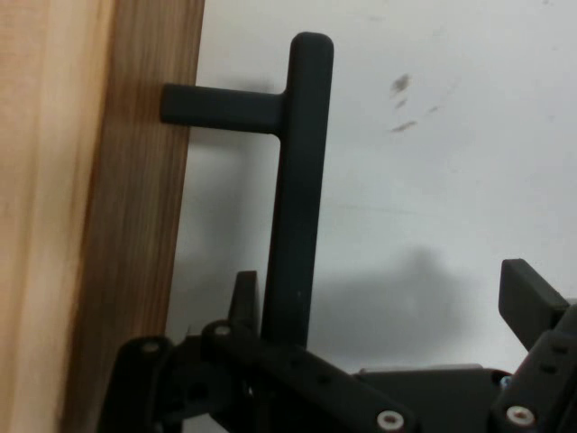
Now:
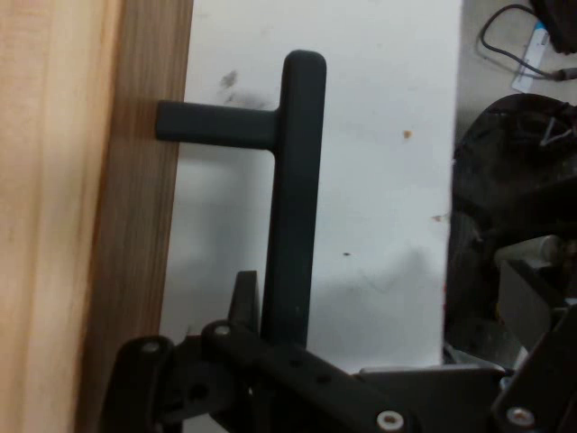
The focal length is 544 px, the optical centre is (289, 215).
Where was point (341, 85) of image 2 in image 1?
[516, 91]
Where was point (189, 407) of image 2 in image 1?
on the gripper
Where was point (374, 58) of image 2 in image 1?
[550, 63]
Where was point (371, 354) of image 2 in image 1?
hidden
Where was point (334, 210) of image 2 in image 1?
[510, 220]
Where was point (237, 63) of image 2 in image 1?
[408, 69]
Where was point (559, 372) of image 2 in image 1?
on the gripper
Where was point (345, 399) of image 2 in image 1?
on the gripper
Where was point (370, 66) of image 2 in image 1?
[546, 71]
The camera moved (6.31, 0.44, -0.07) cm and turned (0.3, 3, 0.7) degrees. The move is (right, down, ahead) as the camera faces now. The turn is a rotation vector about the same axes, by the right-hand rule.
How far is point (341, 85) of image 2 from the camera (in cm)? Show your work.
Same point in image 1: (516, 91)
Lens distortion: small
Without the rotation = (516, 91) rotated by (-0.3, -3, -0.7) degrees = (482, 94)
Disparity in x = 482 - 341 = 141 px
Pixels from centre = 482 - 289 = 193 px
Depth = (focal length * move right - pixels from centre * move ahead) / disparity = (544 * 6.31 - 193 * (-0.07)) / 141 = (3432.64 - (-13.51)) / 141 = 3446.15 / 141 = 24.4 cm
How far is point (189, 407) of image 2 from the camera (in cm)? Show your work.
Same point in image 1: it moves with the camera, so can't triangulate
Depth by eye ≈ 11.9 cm
